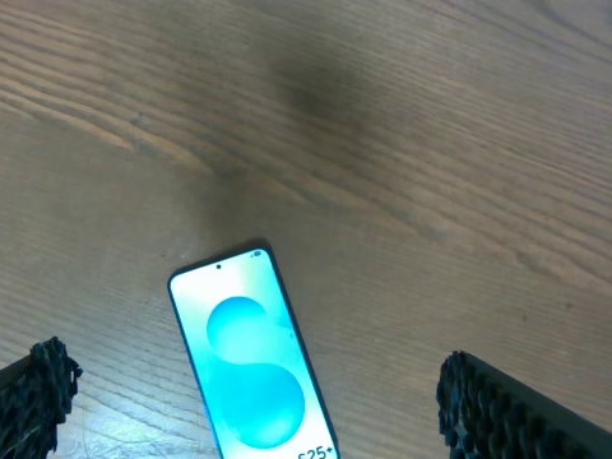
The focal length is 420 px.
the phone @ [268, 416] in-plane gripper correction (centimeters): right: 0.9 and down: 15.9
forward gap from the jaw tips along the approach axis to the phone (centimeters): 12.1
